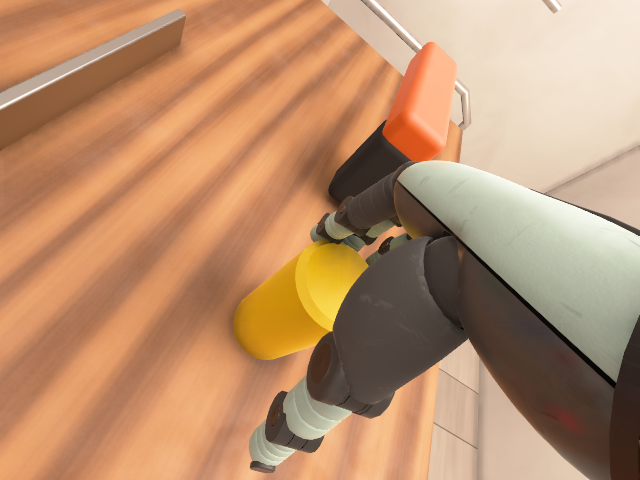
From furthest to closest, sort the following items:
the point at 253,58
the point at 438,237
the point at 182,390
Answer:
the point at 253,58 > the point at 182,390 > the point at 438,237

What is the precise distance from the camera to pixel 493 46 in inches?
56.61

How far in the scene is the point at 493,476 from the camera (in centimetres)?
122.6

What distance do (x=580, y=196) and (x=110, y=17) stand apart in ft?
6.625

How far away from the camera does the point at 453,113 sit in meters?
1.702

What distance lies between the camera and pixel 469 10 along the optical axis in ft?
4.510

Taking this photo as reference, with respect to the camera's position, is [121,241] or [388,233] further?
[388,233]

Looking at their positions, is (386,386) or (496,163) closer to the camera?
(386,386)

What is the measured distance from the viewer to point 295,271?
173 mm

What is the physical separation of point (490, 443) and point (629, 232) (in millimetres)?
1620

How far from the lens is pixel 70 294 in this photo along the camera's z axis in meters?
0.205

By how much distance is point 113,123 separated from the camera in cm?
26.8

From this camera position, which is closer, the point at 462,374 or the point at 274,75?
the point at 274,75

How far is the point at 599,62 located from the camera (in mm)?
1359

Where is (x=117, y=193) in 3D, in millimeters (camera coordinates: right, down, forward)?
(-154, -35, 246)

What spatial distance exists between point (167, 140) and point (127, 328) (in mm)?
165

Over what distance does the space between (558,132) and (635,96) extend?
0.288 meters

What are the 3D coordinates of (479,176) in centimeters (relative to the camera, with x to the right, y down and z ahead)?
(4.3, -1.7, 8.7)

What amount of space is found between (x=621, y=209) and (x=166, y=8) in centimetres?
183.7

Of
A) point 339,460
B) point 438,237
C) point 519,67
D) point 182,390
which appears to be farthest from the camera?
point 519,67

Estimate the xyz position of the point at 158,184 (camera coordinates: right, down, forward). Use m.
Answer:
(-0.133, -0.046, 0.266)

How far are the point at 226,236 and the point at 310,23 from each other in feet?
1.360

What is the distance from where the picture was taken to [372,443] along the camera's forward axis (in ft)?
0.880
